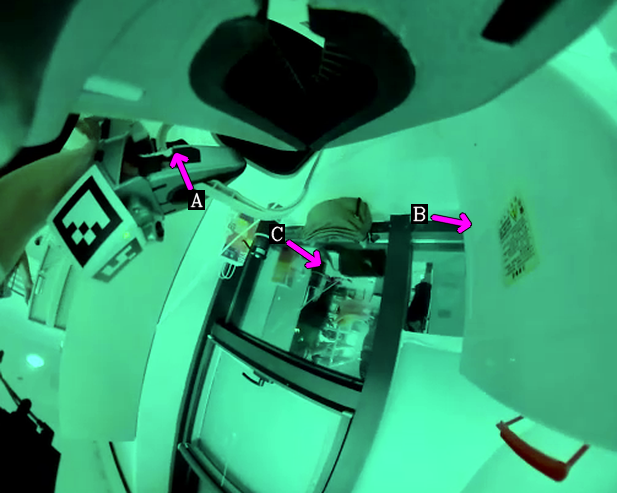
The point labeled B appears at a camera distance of two hundred thirty millimetres.
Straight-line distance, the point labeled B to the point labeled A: three hundred seventy-five millimetres.
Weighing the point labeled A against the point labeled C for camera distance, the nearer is the point labeled A.
